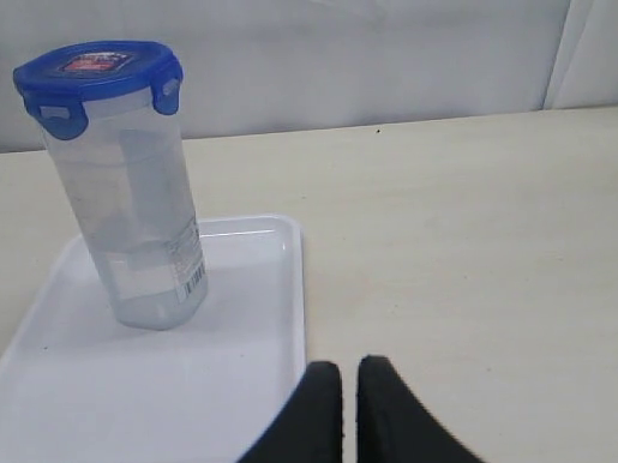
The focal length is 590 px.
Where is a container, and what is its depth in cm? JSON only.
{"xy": [103, 98], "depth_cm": 30.6}
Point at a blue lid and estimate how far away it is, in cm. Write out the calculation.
Position in the image: (75, 74)
Opposite edges: (25, 103), (179, 65)
Apparent size = √((179 - 25)² + (103 - 65)²) = 159 px
True size ≈ 8.2 cm
Depth = focal length · true size / apparent size = 590 · 8.2 / 159 = 30.4 cm
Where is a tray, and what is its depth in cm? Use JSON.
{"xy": [93, 402], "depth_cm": 36.7}
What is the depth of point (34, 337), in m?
0.415
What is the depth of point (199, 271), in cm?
42.7
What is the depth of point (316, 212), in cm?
54.6
